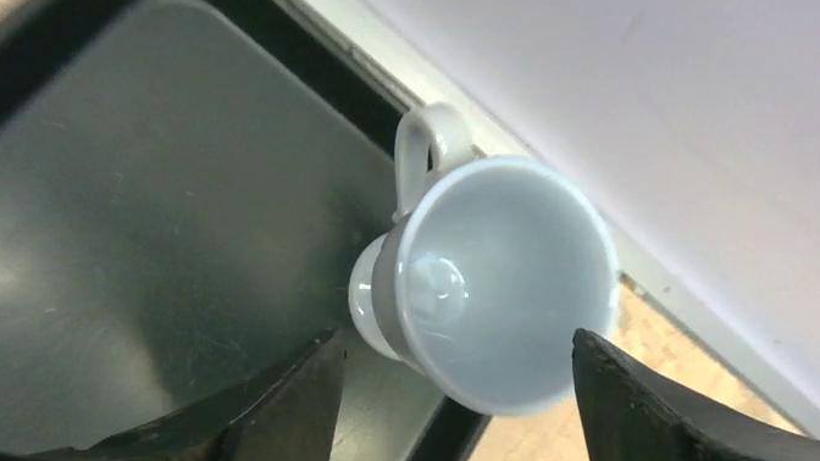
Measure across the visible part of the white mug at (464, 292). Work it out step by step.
Actual size ≈ 8.1 cm
Endpoints: (416, 370), (543, 165)
Apparent size = √((543 - 416)² + (370 - 165)²) = 241 px
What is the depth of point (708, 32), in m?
0.192
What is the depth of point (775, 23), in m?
0.177
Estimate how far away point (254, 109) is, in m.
0.231
